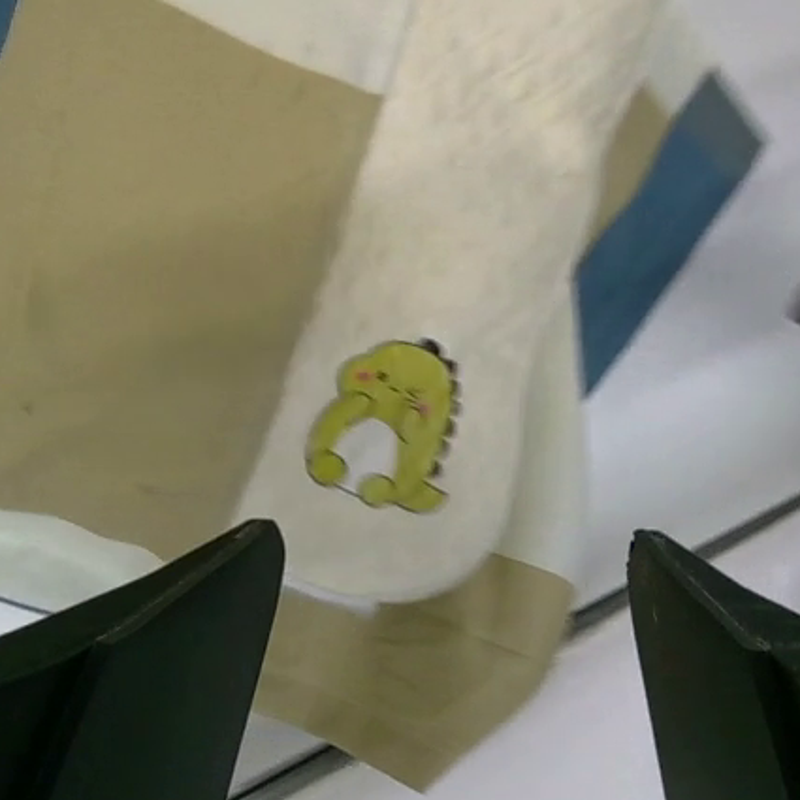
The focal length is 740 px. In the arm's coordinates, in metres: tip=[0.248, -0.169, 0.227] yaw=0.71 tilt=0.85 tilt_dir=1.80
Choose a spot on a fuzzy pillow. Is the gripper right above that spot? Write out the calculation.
Fuzzy pillow: at (480, 283)
Going straight down, the gripper lands at: (306, 462)
Error right in the image: about 0.059 m
Error up in the image: about 0.060 m
Image right, in the arm's axes = (cos(yaw), sin(yaw)) = (cos(0.71), sin(0.71)) = (0.758, 0.652)
Image up, in the arm's axes = (-sin(yaw), cos(yaw)) = (-0.652, 0.758)
Move = error right * image right + error up * image up = 0.059 * (0.758, 0.652) + 0.060 * (-0.652, 0.758) = (0.006, 0.084) m
New position = tip + move = (0.248, -0.169) + (0.006, 0.084) = (0.254, -0.085) m
Length of the move = sqrt(0.006^2 + 0.084^2) = 0.084 m
Lined up (within 0.02 m)? 0.084 >= 0.02, so no
